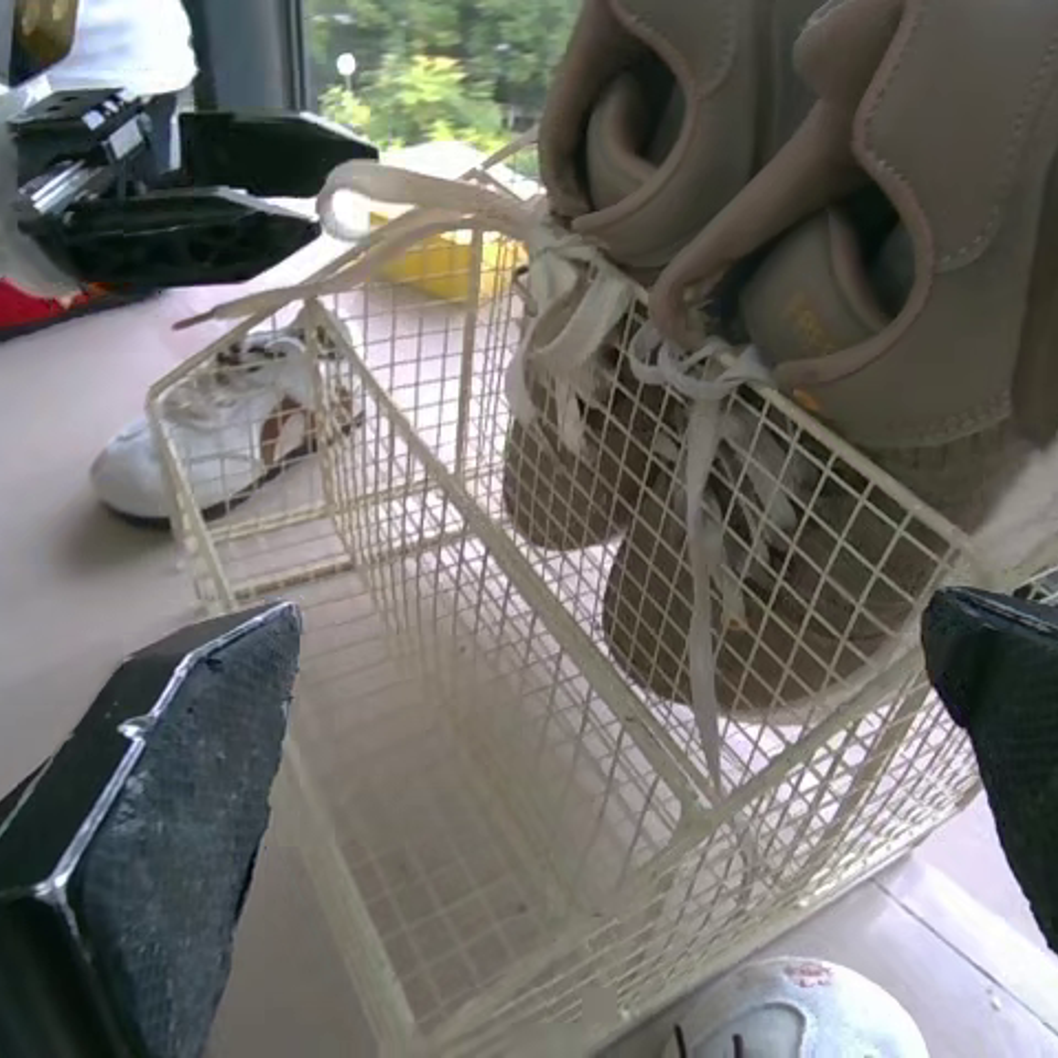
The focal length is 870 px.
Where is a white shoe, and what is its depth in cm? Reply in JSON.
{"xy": [779, 1008], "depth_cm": 22.8}
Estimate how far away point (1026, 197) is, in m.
0.14
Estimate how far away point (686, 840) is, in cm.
17.2
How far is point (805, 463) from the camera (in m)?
0.21
